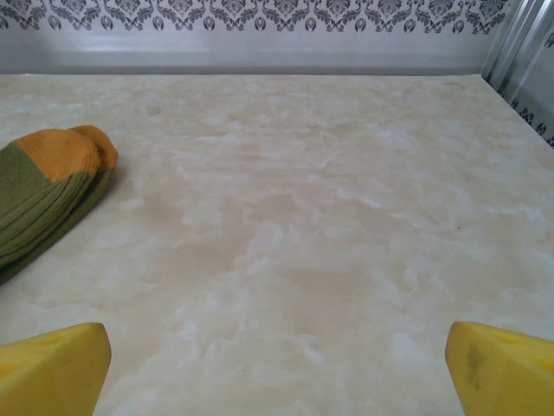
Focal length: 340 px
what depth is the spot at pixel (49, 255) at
about 8.4 inches
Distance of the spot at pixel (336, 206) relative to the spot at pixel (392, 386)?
about 4.9 inches
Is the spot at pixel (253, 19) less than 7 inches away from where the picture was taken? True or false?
false
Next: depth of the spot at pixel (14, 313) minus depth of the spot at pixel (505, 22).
about -8.4 inches
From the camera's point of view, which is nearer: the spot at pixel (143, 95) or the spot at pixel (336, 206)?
the spot at pixel (336, 206)
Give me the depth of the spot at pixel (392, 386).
about 6.5 inches
